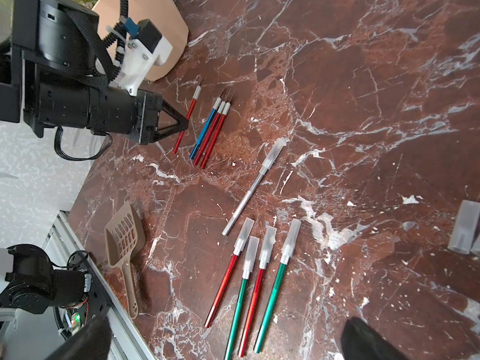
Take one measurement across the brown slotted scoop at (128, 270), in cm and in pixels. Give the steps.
True size ≈ 19.5 cm
Endpoints: (122, 207), (133, 319)
Apparent size = sqrt((133 - 122)^2 + (319 - 207)^2) = 113 px
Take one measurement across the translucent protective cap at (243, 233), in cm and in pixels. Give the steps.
True size ≈ 4.7 cm
Endpoints: (235, 254), (250, 219)
Apparent size = sqrt((250 - 235)^2 + (254 - 219)^2) = 38 px
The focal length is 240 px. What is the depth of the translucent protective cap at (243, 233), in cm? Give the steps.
Distance = focal length * true size / apparent size = 240 * 4.7 / 38 = 29.7 cm
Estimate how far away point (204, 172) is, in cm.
39.9
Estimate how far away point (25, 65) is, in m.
0.237
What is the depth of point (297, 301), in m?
0.255
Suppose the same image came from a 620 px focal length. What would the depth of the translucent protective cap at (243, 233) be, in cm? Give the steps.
Distance = focal length * true size / apparent size = 620 * 4.7 / 38 = 76.7 cm
